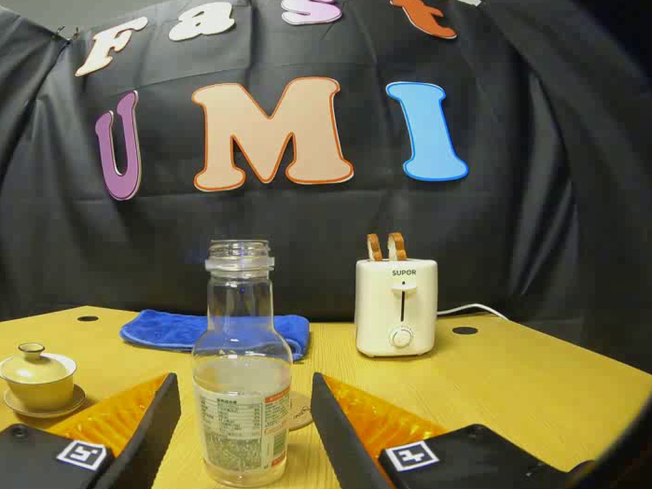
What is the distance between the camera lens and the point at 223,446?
4.93 inches

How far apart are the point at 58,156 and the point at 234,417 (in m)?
1.028

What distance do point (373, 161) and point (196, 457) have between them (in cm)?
64.3

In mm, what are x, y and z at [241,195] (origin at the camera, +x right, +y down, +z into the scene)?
(-185, -125, 630)

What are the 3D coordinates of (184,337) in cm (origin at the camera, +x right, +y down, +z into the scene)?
(-22.7, 17.6, 42.6)

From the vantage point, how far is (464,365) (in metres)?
0.358

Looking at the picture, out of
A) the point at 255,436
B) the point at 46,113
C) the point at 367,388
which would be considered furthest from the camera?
the point at 46,113

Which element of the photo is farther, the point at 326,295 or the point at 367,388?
the point at 326,295

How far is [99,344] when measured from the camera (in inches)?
14.81

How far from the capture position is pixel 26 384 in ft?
0.412

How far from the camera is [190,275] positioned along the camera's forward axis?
2.113 ft

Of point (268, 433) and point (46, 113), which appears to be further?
point (46, 113)

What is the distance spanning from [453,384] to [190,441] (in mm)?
298

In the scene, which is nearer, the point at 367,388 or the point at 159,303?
the point at 367,388

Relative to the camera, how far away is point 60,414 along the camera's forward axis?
141 millimetres

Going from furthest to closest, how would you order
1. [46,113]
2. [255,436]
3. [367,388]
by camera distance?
[46,113] → [367,388] → [255,436]

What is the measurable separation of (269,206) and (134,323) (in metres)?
0.392

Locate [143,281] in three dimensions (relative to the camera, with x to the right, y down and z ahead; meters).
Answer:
(-0.458, 0.108, 0.643)

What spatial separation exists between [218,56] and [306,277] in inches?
27.82

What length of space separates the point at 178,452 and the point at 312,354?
0.300m

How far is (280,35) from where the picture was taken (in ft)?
2.041

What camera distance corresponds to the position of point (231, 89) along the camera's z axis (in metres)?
0.620

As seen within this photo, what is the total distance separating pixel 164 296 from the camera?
650mm
